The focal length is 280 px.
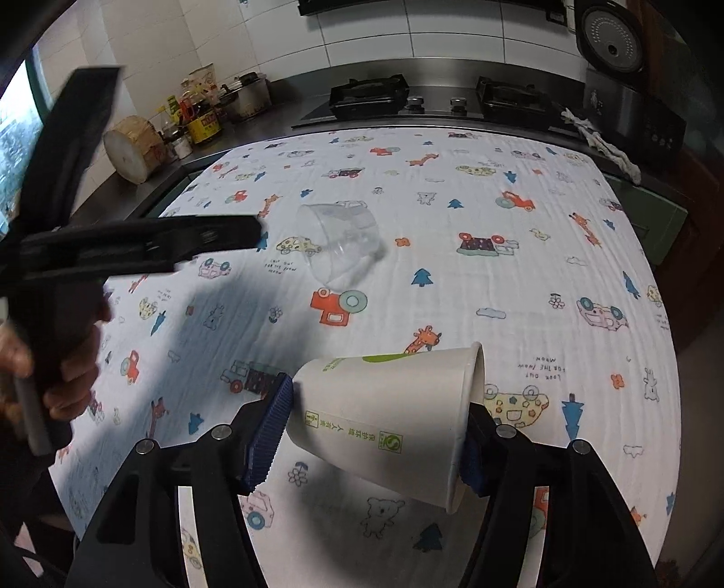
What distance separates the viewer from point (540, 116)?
1.598 ft

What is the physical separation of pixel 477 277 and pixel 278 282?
170 mm

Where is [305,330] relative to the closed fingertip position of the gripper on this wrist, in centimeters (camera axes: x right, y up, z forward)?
(-4.3, 1.9, 7.6)

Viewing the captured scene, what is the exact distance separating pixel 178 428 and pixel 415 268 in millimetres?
234

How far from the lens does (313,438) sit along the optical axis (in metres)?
0.104

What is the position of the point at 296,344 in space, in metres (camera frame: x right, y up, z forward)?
(-0.048, -0.027, 0.200)

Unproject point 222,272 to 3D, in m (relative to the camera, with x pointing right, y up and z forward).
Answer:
(-0.147, 0.038, 0.268)

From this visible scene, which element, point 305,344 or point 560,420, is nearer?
point 560,420

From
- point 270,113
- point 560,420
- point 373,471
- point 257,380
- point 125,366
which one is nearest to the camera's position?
point 373,471

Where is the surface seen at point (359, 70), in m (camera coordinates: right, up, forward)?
(-0.007, 0.890, 0.763)

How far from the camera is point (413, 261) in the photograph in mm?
225

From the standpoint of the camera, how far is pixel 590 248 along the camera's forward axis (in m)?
0.197

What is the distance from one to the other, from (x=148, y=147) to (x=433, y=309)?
1056 mm

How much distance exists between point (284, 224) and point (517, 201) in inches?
10.25

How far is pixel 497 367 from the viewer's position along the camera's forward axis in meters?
0.160

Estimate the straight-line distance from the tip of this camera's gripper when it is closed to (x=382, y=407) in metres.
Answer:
0.040

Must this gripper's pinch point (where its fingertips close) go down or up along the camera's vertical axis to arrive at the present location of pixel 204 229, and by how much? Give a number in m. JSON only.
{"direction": "up", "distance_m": 0.071}

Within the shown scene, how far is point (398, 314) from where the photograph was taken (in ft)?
0.650

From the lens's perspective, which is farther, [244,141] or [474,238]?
[244,141]

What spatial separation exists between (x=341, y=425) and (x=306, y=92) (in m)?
1.239

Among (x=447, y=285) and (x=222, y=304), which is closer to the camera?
(x=447, y=285)

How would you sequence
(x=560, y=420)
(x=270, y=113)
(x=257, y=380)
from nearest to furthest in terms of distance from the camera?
(x=560, y=420) < (x=257, y=380) < (x=270, y=113)

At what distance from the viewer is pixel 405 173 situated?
1.037ft

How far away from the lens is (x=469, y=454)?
0.073 meters

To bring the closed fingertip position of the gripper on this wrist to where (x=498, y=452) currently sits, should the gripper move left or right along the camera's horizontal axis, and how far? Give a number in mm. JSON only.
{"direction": "right", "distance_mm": 39}

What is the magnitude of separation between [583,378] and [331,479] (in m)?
0.175

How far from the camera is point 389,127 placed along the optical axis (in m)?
0.477
